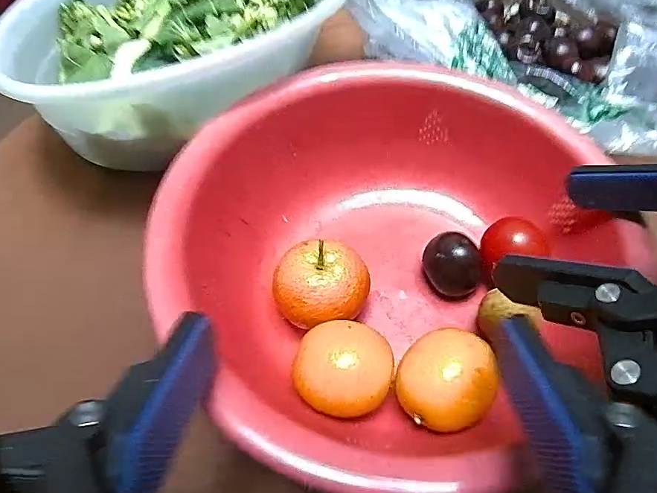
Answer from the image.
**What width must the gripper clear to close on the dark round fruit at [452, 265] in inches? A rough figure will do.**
1

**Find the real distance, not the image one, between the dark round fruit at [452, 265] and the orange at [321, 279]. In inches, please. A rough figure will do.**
2

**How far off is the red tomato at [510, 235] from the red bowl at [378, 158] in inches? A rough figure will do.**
3

